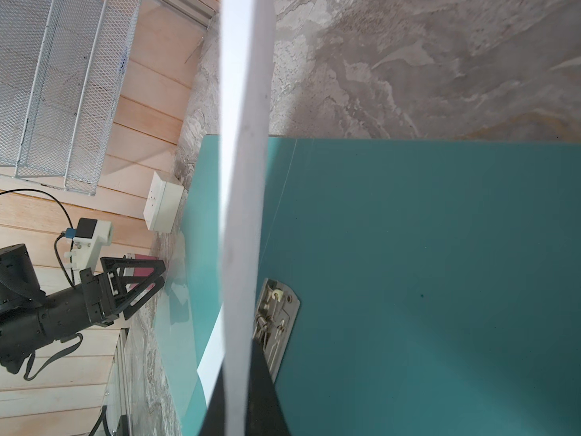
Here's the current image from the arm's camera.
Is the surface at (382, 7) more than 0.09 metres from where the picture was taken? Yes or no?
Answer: Yes.
